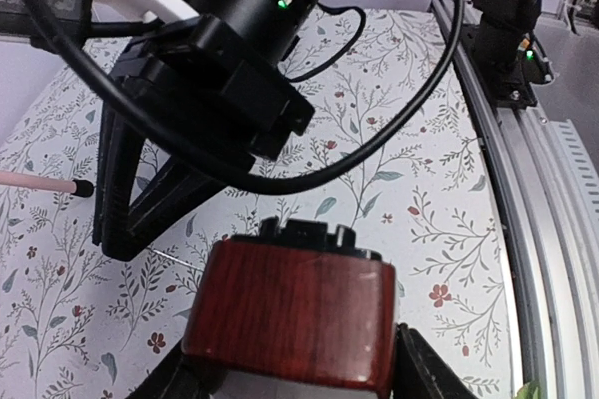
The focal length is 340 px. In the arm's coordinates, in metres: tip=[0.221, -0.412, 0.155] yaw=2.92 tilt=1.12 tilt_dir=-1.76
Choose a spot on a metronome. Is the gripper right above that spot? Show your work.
Metronome: at (293, 310)
Where the gripper would land: (301, 348)
Offset right in the image ≈ 0.003 m
Offset up in the image ≈ -0.001 m
Image right, in the arm's axes = (cos(yaw), sin(yaw)) = (cos(2.92), sin(2.92)) = (-0.976, 0.220)
Image up, in the arm's axes = (-sin(yaw), cos(yaw)) = (-0.220, -0.976)
Move = offset right × image right + offset up × image up = 0.003 × (-0.976, 0.220) + (-0.001) × (-0.220, -0.976) = (-0.003, 0.002) m
New position = tip + move = (0.221, -0.412) + (-0.003, 0.002) = (0.218, -0.410) m
Distance to move = √((-0.003)² + 0.002²) = 0.004 m
Lined up (within 0.02 m)? 0.004 < 0.02, so yes
